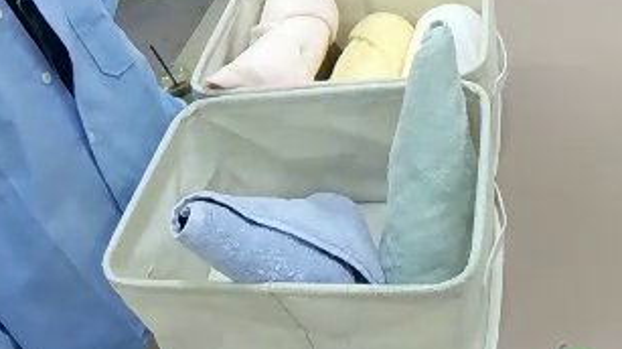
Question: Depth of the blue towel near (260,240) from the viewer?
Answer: 49.7 cm.

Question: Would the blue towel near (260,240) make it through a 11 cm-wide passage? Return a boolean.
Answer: True

